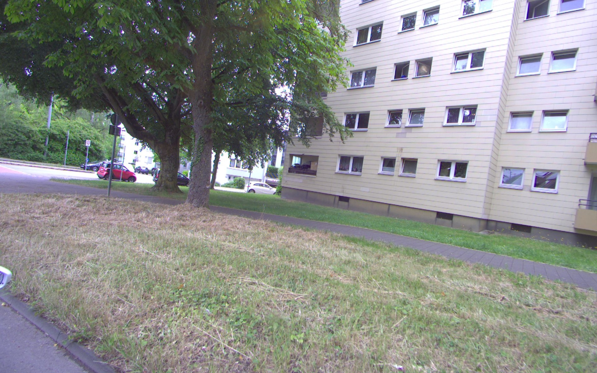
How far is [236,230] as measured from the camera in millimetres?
6552

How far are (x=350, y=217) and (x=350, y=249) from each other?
8.80 meters

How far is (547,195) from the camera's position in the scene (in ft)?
45.5

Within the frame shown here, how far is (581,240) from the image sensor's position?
1304 centimetres

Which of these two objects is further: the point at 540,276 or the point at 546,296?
the point at 540,276

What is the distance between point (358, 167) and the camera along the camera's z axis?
1951 centimetres

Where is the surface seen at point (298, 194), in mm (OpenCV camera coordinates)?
(-131, -16, 22120)

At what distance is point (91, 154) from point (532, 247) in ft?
157

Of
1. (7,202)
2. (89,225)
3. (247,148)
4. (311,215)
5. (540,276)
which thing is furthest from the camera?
(247,148)

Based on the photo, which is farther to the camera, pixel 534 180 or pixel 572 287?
pixel 534 180

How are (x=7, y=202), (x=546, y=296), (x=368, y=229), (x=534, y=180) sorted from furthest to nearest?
(x=534, y=180)
(x=368, y=229)
(x=7, y=202)
(x=546, y=296)

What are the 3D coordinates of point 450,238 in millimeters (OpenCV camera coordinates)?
(5097, 1421, 10366)

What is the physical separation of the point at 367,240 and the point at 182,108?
16.3 meters

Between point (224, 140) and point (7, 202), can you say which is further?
point (224, 140)

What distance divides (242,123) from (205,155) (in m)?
10.7

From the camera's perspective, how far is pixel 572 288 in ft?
18.3

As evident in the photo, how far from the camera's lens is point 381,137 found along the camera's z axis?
18.0m

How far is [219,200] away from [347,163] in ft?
28.8

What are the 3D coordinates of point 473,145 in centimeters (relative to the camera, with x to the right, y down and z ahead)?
(829, -228, 1469)

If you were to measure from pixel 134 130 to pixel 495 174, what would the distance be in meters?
17.9

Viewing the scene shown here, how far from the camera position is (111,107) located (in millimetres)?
14950

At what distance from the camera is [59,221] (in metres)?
5.67

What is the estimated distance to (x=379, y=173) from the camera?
58.8 feet
